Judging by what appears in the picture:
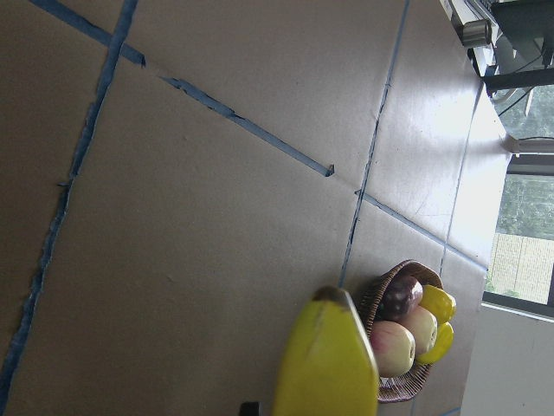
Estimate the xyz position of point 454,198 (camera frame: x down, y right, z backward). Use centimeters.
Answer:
(-2.6, 39.8, -90.3)

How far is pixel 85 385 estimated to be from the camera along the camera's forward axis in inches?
12.19

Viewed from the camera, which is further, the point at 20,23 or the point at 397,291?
the point at 397,291

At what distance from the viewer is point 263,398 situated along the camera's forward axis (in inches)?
18.59

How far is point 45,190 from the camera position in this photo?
275mm

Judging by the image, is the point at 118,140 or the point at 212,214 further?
the point at 212,214

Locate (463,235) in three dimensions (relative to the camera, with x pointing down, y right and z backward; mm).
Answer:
(61, 454, -982)

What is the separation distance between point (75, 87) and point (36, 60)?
28 millimetres

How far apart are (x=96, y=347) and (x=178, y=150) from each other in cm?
17.3

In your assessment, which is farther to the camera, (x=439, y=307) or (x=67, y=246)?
(x=439, y=307)

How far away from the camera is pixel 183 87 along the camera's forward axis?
0.35 m

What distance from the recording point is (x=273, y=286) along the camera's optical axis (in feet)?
1.53

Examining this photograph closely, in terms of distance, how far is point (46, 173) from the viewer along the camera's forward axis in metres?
0.27

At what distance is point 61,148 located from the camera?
279 millimetres

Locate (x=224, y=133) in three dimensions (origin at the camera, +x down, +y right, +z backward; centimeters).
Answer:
(-7.4, -5.1, -38.7)

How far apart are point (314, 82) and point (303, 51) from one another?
0.127ft

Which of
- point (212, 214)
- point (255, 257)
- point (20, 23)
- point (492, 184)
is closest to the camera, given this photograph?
point (20, 23)

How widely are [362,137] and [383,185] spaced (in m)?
0.10

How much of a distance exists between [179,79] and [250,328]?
267mm

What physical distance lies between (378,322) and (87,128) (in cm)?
48.1

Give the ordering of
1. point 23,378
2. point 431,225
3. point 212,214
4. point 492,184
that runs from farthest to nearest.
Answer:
point 492,184 > point 431,225 > point 212,214 > point 23,378

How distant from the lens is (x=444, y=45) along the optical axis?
2.514 ft

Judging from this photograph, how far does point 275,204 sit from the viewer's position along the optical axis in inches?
17.88
